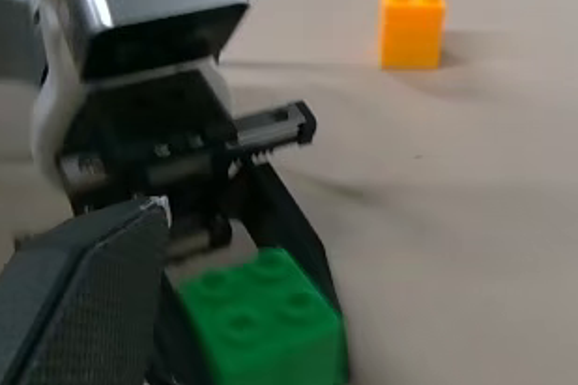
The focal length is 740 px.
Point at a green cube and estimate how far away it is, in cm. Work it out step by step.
Pixel: (270, 331)
Edge pixels: (213, 367), (341, 326)
Size in pixels = √((341 − 213)² + (367 − 326)²) = 134 px
Actual size ≈ 3.5 cm
Depth = focal length × actual size / size in pixels = 740 × 3.5 / 134 = 19.3 cm
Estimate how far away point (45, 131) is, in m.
0.219
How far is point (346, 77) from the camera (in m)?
0.377
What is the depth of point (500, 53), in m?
0.405
